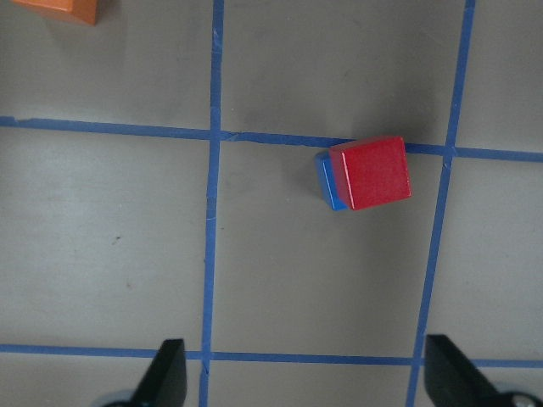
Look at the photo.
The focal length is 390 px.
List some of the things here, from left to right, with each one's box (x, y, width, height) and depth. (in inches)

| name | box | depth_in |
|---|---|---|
| blue block | [315, 151, 33, 60] | 13.6 |
| red cube | [329, 136, 82, 74] | 11.8 |

